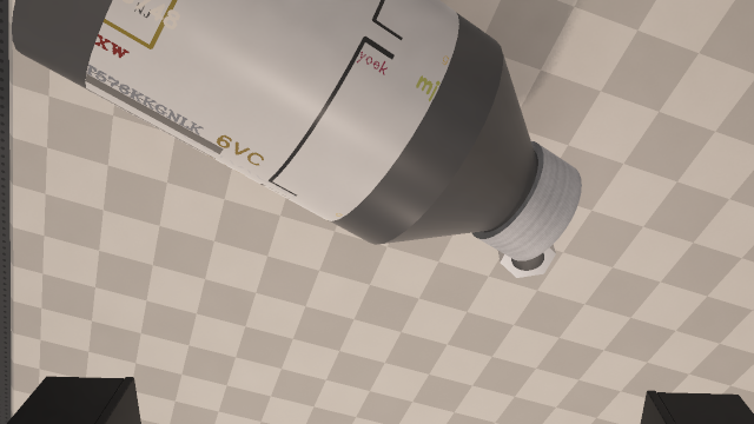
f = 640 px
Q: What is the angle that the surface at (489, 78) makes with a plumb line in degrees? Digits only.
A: 27
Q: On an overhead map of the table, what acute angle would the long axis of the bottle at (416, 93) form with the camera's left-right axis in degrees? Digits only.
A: 34
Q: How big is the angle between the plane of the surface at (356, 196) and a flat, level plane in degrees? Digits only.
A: 12
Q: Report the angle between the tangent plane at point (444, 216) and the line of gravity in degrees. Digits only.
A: 56
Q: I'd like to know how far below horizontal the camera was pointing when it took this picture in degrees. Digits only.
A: 54
